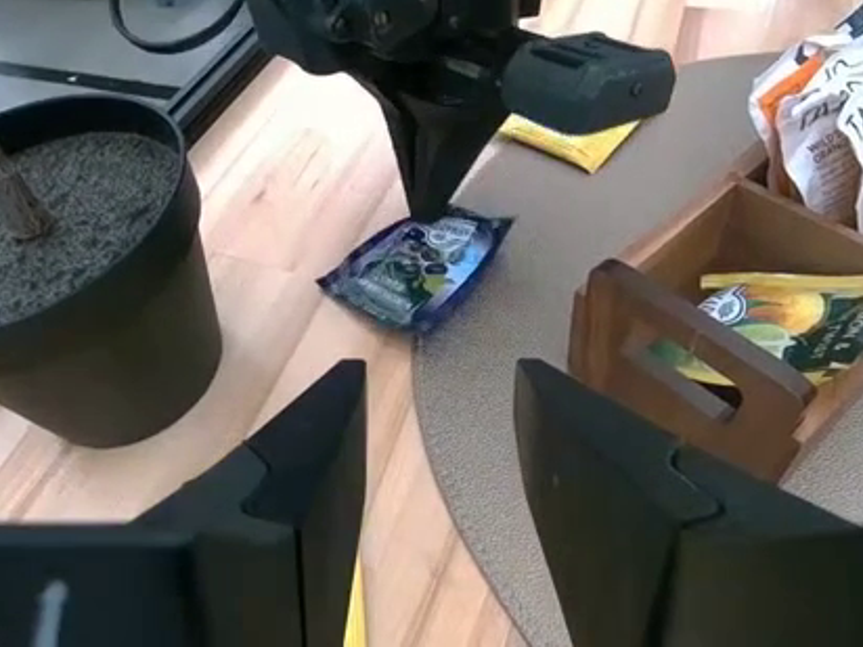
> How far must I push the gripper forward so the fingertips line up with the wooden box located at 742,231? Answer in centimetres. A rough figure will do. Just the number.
15
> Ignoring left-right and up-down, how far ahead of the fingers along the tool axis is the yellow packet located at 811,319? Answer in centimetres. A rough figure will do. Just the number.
10
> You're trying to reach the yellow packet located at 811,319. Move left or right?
right
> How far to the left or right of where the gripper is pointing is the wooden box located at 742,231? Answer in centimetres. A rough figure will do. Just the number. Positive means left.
-12
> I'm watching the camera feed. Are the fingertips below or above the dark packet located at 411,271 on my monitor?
below
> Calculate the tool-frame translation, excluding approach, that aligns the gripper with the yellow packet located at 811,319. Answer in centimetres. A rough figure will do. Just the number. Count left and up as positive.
-13, -3
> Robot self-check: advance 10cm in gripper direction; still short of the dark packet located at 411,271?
yes
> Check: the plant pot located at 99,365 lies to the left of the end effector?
yes
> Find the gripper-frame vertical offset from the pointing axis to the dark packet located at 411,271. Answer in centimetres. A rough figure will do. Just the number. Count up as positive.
-5
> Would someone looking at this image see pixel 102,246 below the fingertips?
no
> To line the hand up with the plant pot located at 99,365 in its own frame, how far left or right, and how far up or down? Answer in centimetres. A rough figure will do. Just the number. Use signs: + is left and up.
10, -5
